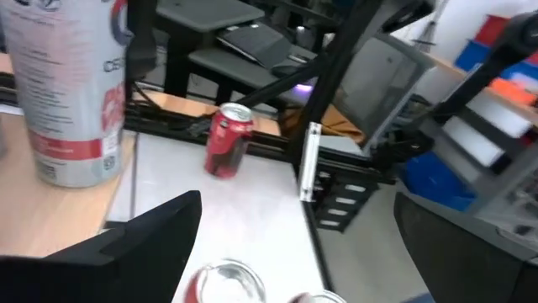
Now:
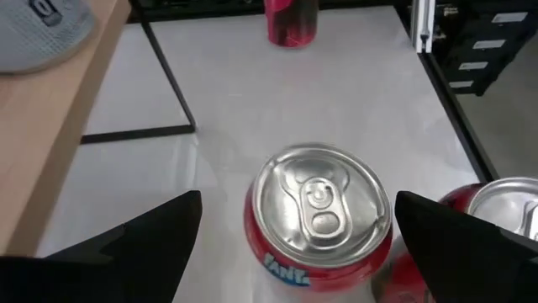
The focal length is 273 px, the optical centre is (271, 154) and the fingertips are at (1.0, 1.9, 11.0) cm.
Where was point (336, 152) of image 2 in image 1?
[243, 266]
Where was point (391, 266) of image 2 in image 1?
out of view
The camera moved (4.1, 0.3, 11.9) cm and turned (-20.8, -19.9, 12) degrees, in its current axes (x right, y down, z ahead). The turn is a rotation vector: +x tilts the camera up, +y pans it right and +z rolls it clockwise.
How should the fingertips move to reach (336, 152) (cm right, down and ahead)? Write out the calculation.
Same point in image 1: (243, 266)
Lens distortion: small
Corrected for the turn = (243, 266) rotated by (20.8, 19.9, -12) degrees = (351, 156)
Parallax in x = 351 - 336 = 15 px
Pixels from centre = 351 - 271 = 80 px
Depth = (focal length * move right - pixels from centre * move ahead) / parallax = (273 * 4.1 - 80 * 11.9) / 15 = (1119.3 - 952) / 15 = 167.3 / 15 = 11.2 cm
Right of the camera = (x - centre x) * depth / focal length = (336 - 271) * 11.2 / 273 = 2.7 cm
Down from the camera = (y - centre y) * depth / focal length = (152 - 154) * 11.2 / 273 = -0.1 cm
Offset = (right, down, depth) - fingertips = (2.7, -0.1, 11.2) - (1.0, 1.9, 11.0) = (1.7, -2.0, 0.2) cm
Would closing now pinch that exact spot? maybe
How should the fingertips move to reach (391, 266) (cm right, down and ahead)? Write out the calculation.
Same point in image 1: out of view, so can't triangulate
Estimated depth ~ 16.0 cm
Right of the camera = (x - centre x) * depth / focal length = (391 - 271) * 16.0 / 273 = 7.0 cm
Down from the camera = (y - centre y) * depth / focal length = (266 - 154) * 16.0 / 273 = 6.6 cm
Offset = (right, down, depth) - fingertips = (7.0, 6.6, 16.0) - (1.0, 1.9, 11.0) = (6.0, 4.7, 5.0) cm
Would closing now pinch that exact spot? no
